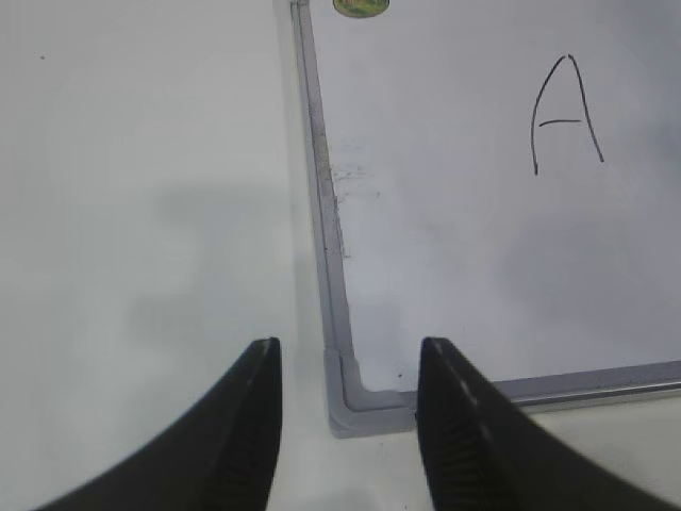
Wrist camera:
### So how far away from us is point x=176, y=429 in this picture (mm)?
Maybe 81 mm.

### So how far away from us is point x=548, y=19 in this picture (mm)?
Maybe 490 mm.

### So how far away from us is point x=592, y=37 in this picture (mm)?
Maybe 473 mm.

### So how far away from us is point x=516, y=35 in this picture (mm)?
Maybe 479 mm.

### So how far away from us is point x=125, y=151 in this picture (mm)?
Maybe 425 mm.

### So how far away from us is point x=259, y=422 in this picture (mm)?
Maybe 94 mm.

